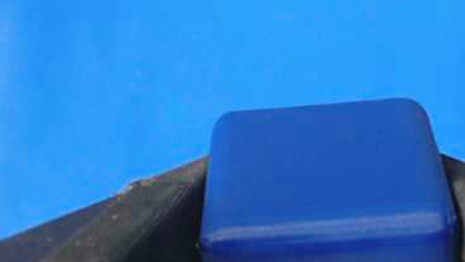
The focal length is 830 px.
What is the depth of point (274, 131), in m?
0.13
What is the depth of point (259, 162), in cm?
12.6
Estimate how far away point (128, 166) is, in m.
0.39
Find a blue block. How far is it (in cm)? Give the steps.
Position in the image: (330, 223)
Edges: (204, 258), (455, 238)
Span in pixels = √((455 - 204)² + (258 - 238)²) = 252 px
Physical span ≈ 3.5 cm
Depth = focal length × physical span / span in pixels = 830 × 3.5 / 252 = 11.5 cm
